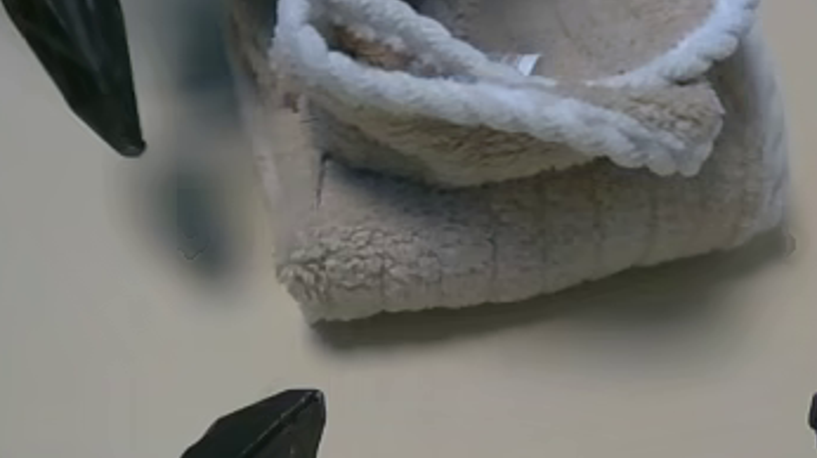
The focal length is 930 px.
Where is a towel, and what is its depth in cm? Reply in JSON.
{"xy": [556, 116], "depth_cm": 18.3}
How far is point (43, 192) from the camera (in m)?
0.246
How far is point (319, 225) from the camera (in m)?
0.207
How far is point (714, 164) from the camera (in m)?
0.211
